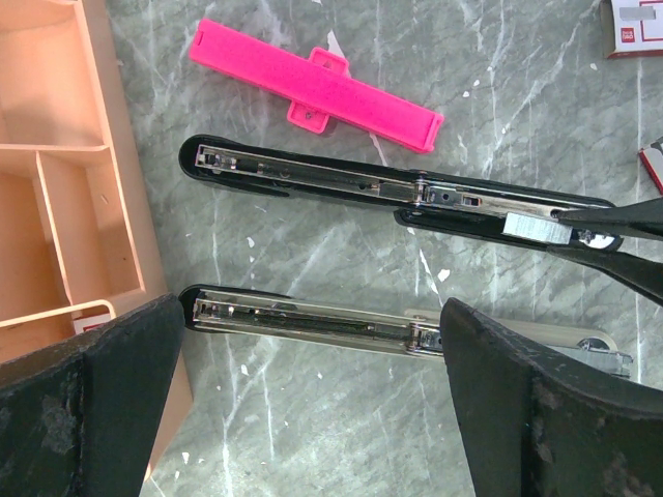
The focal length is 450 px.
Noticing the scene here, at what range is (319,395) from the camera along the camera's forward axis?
0.292 meters

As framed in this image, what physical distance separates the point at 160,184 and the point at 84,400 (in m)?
0.216

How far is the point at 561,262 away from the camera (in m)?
0.305

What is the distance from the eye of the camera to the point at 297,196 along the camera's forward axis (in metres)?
0.282

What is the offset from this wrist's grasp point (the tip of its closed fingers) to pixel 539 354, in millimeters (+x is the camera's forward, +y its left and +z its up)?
(-55, -51, -4)

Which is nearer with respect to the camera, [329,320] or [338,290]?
[329,320]

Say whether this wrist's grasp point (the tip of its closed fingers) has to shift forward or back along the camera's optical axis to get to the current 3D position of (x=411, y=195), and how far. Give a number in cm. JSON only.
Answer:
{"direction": "forward", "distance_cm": 12.0}

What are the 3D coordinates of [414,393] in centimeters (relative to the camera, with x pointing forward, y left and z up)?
(29.8, -5.6, -9.7)

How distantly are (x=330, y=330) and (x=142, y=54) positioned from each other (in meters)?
0.210

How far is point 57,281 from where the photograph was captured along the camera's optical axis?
0.871 feet

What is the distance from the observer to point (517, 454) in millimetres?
88

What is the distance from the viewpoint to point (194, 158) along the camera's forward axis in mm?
260

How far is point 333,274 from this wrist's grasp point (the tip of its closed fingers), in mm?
144

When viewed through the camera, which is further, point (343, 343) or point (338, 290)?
point (338, 290)

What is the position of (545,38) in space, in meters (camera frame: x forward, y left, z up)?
(0.304, -0.146, 0.143)

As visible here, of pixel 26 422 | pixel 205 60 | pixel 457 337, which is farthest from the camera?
pixel 205 60

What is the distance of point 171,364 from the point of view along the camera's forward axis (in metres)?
0.138

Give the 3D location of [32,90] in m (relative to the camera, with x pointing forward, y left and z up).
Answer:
(0.250, 0.170, 0.090)

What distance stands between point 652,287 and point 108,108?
0.282 m

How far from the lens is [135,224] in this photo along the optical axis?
0.250 metres

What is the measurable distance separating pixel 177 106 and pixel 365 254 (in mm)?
153

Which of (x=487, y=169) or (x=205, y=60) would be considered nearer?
(x=205, y=60)

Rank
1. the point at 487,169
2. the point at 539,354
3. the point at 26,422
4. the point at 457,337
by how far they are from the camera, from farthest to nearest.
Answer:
1. the point at 487,169
2. the point at 457,337
3. the point at 539,354
4. the point at 26,422

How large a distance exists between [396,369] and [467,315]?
18.4cm

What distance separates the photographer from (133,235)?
24.1 cm

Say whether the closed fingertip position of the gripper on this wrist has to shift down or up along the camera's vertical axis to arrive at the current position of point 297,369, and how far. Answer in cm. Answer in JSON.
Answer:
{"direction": "down", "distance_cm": 6.0}
